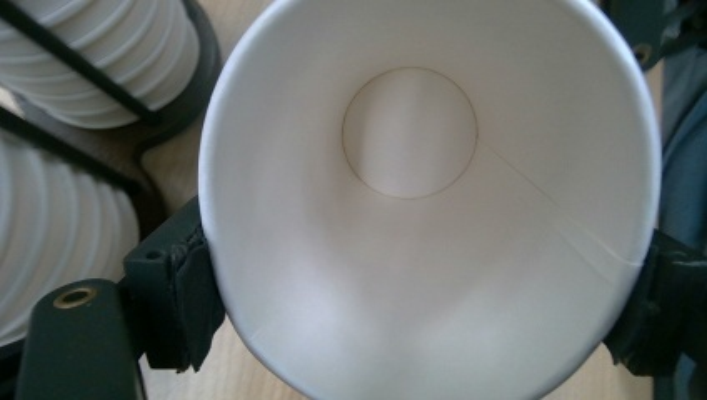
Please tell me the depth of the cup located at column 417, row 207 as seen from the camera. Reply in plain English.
Along the camera's viewing axis, the cup located at column 417, row 207 is 13.7cm out.
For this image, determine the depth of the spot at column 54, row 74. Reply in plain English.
From the viewpoint of this photo, the spot at column 54, row 74 is 13.8cm away.
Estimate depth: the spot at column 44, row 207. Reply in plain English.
The spot at column 44, row 207 sits 11.7cm from the camera.
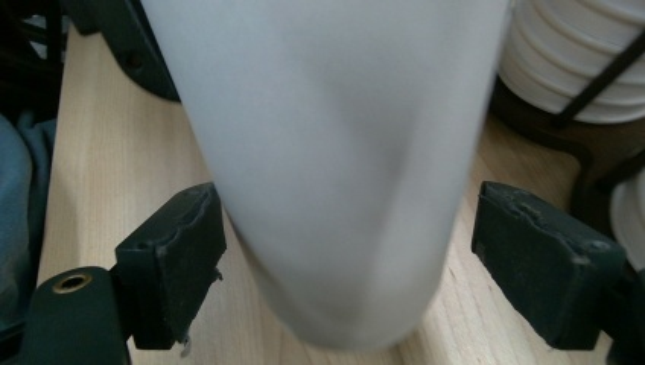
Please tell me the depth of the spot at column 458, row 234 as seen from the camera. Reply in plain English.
Along the camera's viewing axis, the spot at column 458, row 234 is 16.1cm out.
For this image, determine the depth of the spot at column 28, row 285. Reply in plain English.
From the viewpoint of this photo, the spot at column 28, row 285 is 16.9cm away.
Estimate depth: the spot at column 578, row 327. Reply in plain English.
The spot at column 578, row 327 sits 6.5cm from the camera.
